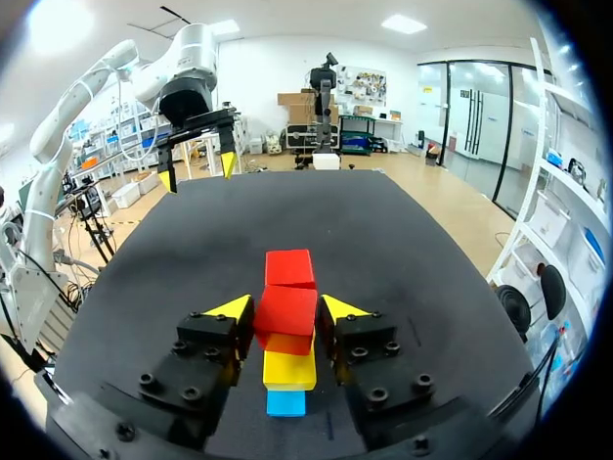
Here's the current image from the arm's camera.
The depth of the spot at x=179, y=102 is 0.21 m.
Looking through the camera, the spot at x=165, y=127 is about 3.22 m away.
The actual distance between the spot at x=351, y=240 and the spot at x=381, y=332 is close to 0.28 m.
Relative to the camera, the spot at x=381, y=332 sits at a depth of 0.07 m.
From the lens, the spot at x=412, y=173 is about 2.95 m away.
